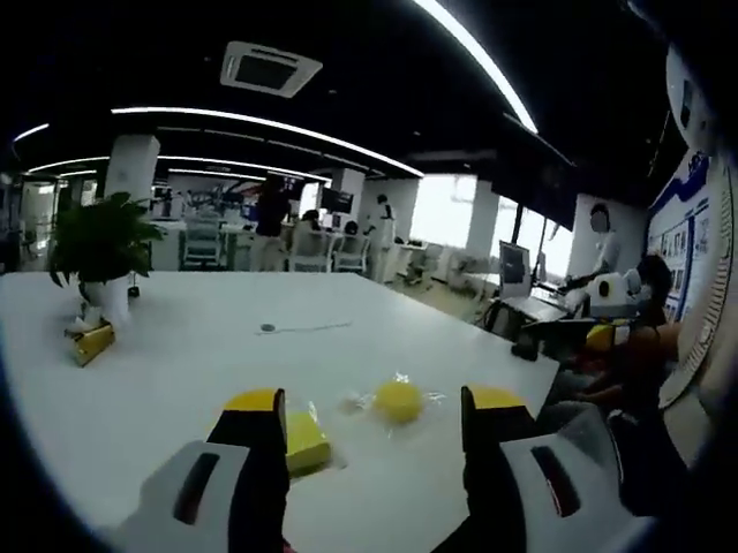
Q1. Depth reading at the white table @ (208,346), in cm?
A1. 43.7 centimetres

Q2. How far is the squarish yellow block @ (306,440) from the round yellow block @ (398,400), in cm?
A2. 17.1 centimetres

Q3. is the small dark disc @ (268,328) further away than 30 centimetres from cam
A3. yes

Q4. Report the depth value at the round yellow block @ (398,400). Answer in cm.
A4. 36.2 centimetres

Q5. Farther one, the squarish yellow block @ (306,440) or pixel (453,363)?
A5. pixel (453,363)

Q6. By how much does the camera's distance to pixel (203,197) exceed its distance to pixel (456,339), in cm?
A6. 422.1 centimetres

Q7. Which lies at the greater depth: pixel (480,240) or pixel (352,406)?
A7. pixel (480,240)

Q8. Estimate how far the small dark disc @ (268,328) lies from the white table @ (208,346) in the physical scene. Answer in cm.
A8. 18.1 centimetres

